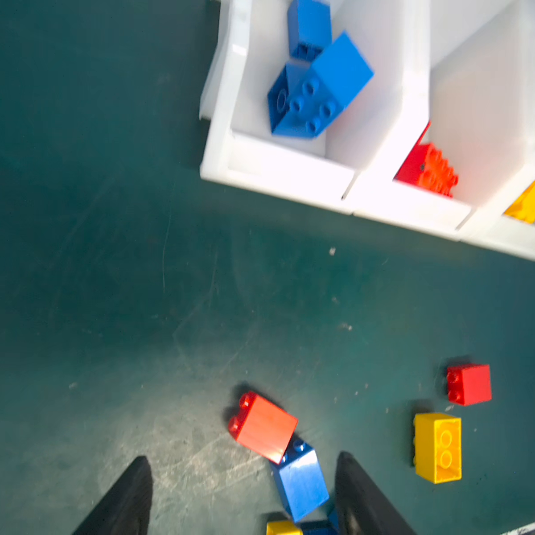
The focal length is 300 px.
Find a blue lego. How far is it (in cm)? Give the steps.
Position in the image: (306, 43)
Opposite edges: (288, 31), (331, 29)
Span in pixels = sqrt((331 - 288)^2 + (31 - 29)^2) = 43 px
Real span ≈ 3.6 cm
Distance = focal length * real span / span in pixels = 300 * 3.6 / 43 = 25.1 cm
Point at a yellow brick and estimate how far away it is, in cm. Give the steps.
Position in the image: (436, 428)
Opposite edges: (415, 448), (460, 448)
Span in pixels = 460 - 415 = 45 px
Real span ≈ 3.8 cm
Distance = focal length * real span / span in pixels = 300 * 3.8 / 45 = 25.3 cm
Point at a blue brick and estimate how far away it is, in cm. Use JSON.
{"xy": [311, 92], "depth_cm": 18.8}
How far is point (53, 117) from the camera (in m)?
0.187
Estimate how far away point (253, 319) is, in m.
0.224
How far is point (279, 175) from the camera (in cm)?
19.8
